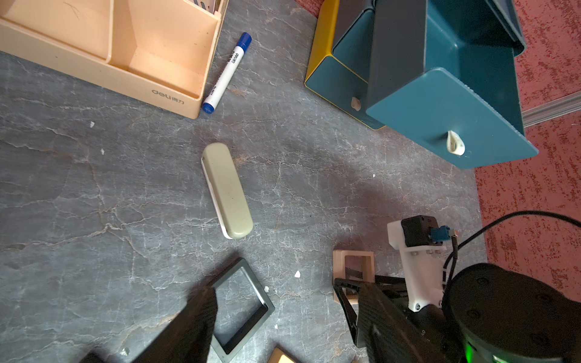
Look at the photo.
Query: alignment move for the pale beige box at pixel (x=138, y=47)? Answer in inches.
Result: 7.1 inches left, 4.4 inches up
Query: What lateral offset separates the grey-green eraser-like block from the gripper's fingertips? Answer in inches.
Result: 2.9 inches left
Query: Determine if the end effector, advanced 3.6 inches along its pointing direction, would still be short of the pale beige box at pixel (x=138, y=47). Yes or no?
Result: yes
Query: If the gripper moves 2 inches in the direction it points, is it still short of the grey-green eraser-like block, or not? Yes or no?
Result: yes
